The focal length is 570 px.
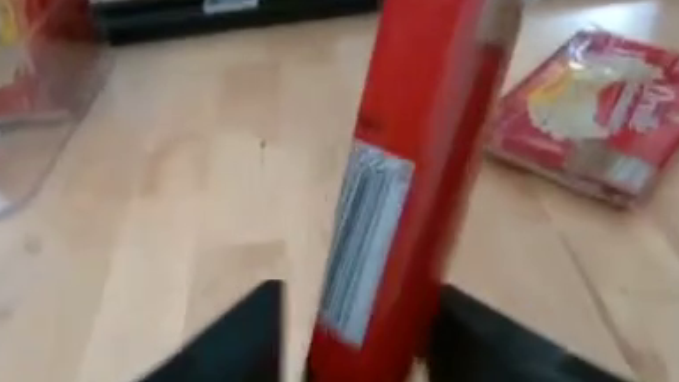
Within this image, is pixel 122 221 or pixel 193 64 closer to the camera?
pixel 122 221

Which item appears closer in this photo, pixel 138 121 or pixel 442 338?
pixel 442 338

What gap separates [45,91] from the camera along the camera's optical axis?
397 millimetres

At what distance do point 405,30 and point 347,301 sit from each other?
38mm

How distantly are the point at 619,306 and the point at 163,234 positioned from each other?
0.760ft

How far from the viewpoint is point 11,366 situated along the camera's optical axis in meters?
0.25

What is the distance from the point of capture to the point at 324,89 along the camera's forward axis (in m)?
0.43

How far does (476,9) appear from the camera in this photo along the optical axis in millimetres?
71

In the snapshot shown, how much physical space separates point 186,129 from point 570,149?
0.25 metres

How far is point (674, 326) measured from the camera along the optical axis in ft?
0.80

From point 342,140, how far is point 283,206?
70 mm

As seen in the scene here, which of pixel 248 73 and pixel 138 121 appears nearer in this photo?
pixel 138 121

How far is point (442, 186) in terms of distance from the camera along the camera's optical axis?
3.02 inches

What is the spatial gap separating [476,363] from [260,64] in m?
0.41

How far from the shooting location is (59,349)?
0.849ft

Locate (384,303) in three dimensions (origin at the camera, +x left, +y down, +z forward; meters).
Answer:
(-0.006, 0.016, 0.080)

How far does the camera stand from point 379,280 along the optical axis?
0.08m

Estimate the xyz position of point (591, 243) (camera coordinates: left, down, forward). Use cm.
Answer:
(-12.2, 2.6, 28.6)

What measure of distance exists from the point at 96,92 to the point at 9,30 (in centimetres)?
9.0

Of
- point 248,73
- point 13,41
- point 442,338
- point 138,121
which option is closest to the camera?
point 442,338

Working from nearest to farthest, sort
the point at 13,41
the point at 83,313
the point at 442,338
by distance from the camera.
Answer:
the point at 442,338 < the point at 83,313 < the point at 13,41

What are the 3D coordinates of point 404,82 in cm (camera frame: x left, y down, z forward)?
(-0.8, -1.4, 7.6)

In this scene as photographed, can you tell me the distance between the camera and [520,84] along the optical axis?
37.4 cm
